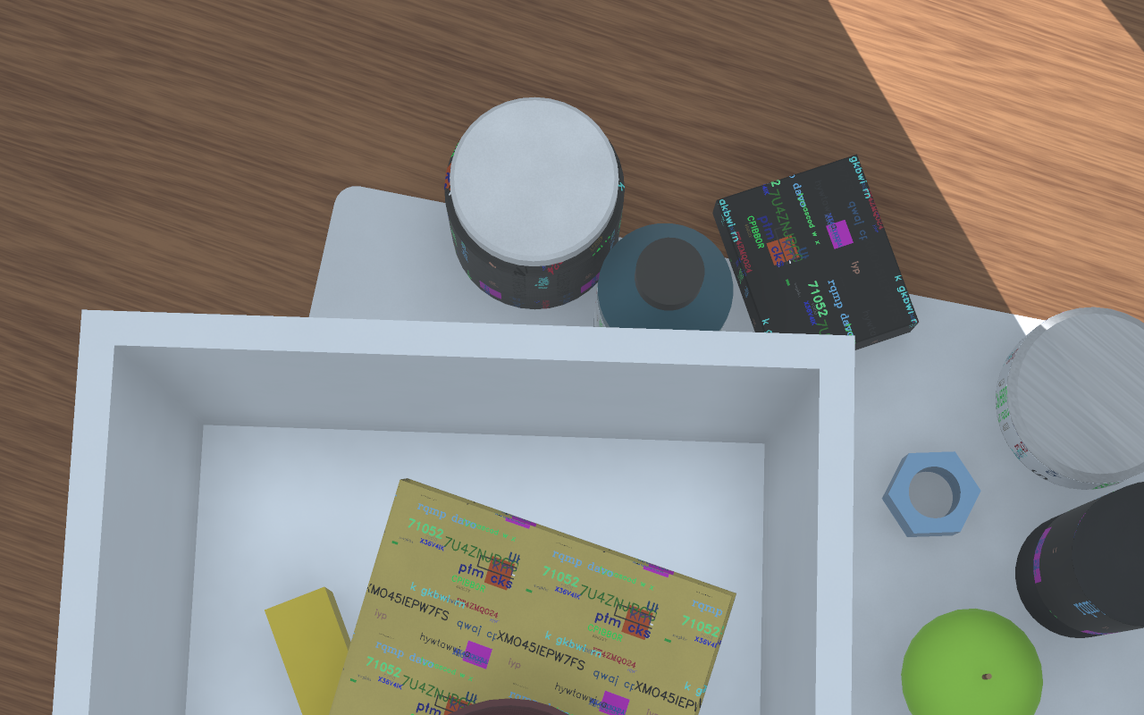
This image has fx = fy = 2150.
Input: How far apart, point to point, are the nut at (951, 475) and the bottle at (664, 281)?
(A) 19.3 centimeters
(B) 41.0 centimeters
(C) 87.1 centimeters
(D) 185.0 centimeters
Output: (A)
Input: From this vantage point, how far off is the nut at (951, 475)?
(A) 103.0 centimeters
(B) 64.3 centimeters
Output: (A)
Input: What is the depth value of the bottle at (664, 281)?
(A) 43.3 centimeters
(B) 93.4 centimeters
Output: (B)
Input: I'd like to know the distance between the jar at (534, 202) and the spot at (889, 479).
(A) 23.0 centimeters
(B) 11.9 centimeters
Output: (A)
